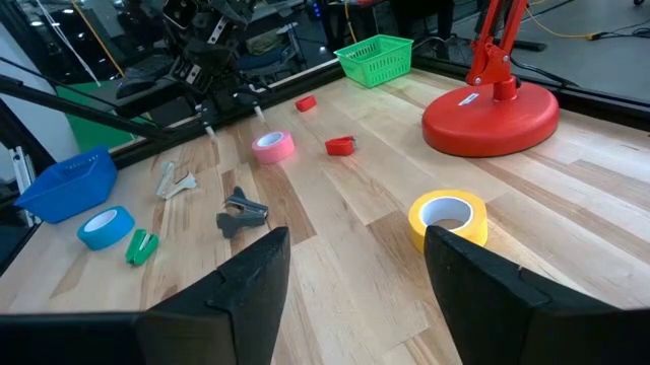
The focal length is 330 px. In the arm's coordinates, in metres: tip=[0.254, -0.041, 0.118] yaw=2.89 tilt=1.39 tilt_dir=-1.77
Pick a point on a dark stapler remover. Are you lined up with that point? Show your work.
Dark stapler remover: pixel (243, 214)
Where the gripper would land if it went straight down: below the picture
Error right in the picture ≈ -0.149 m
Error up in the picture ≈ 0.211 m
Picture right, in the arm's axes = (cos(yaw), sin(yaw)) = (cos(2.89), sin(2.89)) = (-0.969, 0.249)
Picture up, in the arm's axes = (-sin(yaw), cos(yaw)) = (-0.249, -0.969)
Move = error right × picture right + error up × picture up = -0.149 × (-0.969, 0.249) + 0.211 × (-0.249, -0.969) = (0.092, -0.242) m
Goal = tip + move = (0.254, -0.041) + (0.092, -0.242) = (0.346, -0.283) m
Distance to move = √(0.092² + (-0.242)²) = 0.259 m
Lined up (within 0.02 m)? 0.259 ≥ 0.02, so no
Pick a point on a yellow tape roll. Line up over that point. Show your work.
Yellow tape roll: pixel (448, 216)
Where the gripper would land if it went straight down: below the picture
Error right in the picture ≈ 0.055 m
Error up in the picture ≈ 0.141 m
Picture right, in the arm's axes = (cos(yaw), sin(yaw)) = (cos(2.89), sin(2.89)) = (-0.969, 0.249)
Picture up, in the arm's axes = (-sin(yaw), cos(yaw)) = (-0.249, -0.969)
Move = error right × picture right + error up × picture up = 0.055 × (-0.969, 0.249) + 0.141 × (-0.249, -0.969) = (-0.088, -0.123) m
Goal = tip + move = (0.254, -0.041) + (-0.088, -0.123) = (0.166, -0.164) m
Distance to move = √((-0.088)² + (-0.123)²) = 0.151 m
Lined up before moving (within 0.02 m)? 0.151 ≥ 0.02, so no
